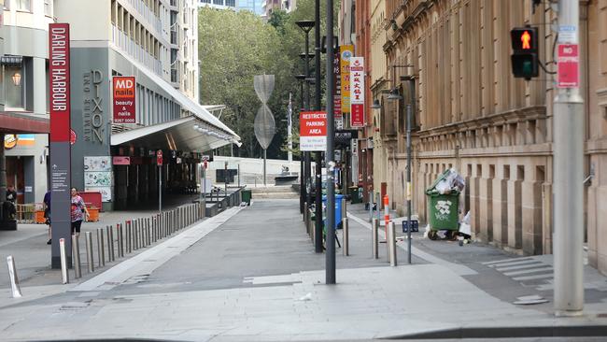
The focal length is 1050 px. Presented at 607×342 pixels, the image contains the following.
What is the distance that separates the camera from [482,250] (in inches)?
942

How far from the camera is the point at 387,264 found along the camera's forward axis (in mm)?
21125

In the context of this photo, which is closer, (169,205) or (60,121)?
(60,121)

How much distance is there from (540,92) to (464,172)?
29.4 ft

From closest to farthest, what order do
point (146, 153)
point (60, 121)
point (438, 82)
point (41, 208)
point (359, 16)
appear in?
1. point (60, 121)
2. point (438, 82)
3. point (41, 208)
4. point (146, 153)
5. point (359, 16)

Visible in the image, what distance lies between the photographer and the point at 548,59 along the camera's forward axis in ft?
65.9

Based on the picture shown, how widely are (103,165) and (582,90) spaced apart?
38.8m

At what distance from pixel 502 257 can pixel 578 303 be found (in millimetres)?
9612

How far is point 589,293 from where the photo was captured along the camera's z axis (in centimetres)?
1436

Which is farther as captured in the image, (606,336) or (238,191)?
(238,191)

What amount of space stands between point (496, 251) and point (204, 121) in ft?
119

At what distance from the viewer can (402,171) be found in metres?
45.1

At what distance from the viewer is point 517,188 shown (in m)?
22.7

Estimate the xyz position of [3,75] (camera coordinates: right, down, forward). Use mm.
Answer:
(-12976, -4137, 45250)

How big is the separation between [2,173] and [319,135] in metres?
22.4

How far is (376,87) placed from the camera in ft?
191

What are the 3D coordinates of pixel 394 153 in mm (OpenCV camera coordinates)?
(4188, -795, 48156)

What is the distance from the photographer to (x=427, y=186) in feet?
124

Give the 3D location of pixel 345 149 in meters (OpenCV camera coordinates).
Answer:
(3.10, -1.57, 78.19)

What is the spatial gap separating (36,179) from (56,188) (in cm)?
2873

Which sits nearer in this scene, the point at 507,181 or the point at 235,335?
the point at 235,335

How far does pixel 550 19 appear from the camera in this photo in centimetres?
1998

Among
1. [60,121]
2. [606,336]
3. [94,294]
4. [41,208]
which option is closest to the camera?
[606,336]
